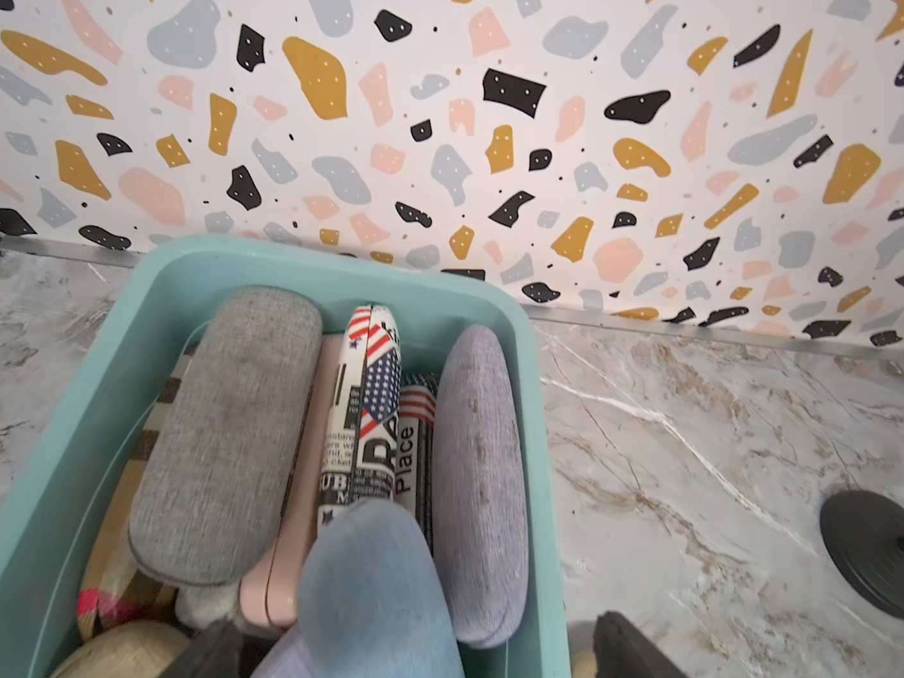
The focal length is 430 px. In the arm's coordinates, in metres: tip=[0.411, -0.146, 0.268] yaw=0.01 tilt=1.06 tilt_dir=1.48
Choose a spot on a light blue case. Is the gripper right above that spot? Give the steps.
Light blue case: at (380, 633)
Where the gripper would land: (380, 663)
Gap right in the picture: about 0.000 m
Gap up in the picture: about 0.008 m
Picture right, in the arm's axes = (cos(yaw), sin(yaw)) = (cos(0.01), sin(0.01)) = (1.000, 0.010)
Picture up, in the arm's axes = (-sin(yaw), cos(yaw)) = (-0.010, 1.000)
Move = gap right * picture right + gap up * picture up = 0.000 * (1.000, 0.010) + 0.008 * (-0.010, 1.000) = (0.000, 0.008) m
Goal = tip + move = (0.411, -0.146) + (0.000, 0.008) = (0.411, -0.138) m
Distance to move = sqrt(0.000^2 + 0.008^2) = 0.008 m
Lined up (within 0.02 m)? 0.008 < 0.02, so yes
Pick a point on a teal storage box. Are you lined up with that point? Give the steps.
Teal storage box: at (4, 592)
Where the gripper would land: (380, 663)
Gap right in the picture: about -0.140 m
Gap up in the picture: about 0.021 m
Picture right, in the arm's axes = (cos(yaw), sin(yaw)) = (cos(0.01), sin(0.01)) = (1.000, 0.010)
Picture up, in the arm's axes = (-sin(yaw), cos(yaw)) = (-0.010, 1.000)
Move = gap right * picture right + gap up * picture up = -0.140 * (1.000, 0.010) + 0.021 * (-0.010, 1.000) = (-0.140, 0.020) m
Goal = tip + move = (0.411, -0.146) + (-0.140, 0.020) = (0.271, -0.126) m
Distance to move = sqrt((-0.140)^2 + 0.020^2) = 0.141 m
Lined up (within 0.02 m)? 0.141 >= 0.02, so no
